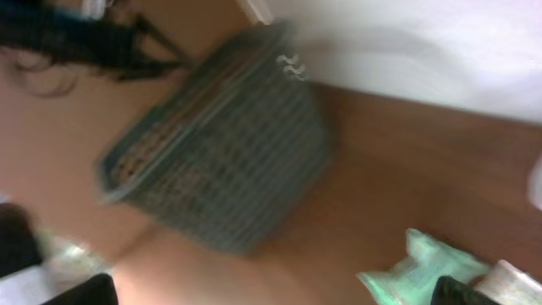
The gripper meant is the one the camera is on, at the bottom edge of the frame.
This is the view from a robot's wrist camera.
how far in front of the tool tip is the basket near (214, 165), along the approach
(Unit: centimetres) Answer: about 38.1 cm
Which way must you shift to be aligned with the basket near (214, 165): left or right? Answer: left
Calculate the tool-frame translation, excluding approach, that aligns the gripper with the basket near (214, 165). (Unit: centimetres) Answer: left 9.1 cm and down 12.2 cm
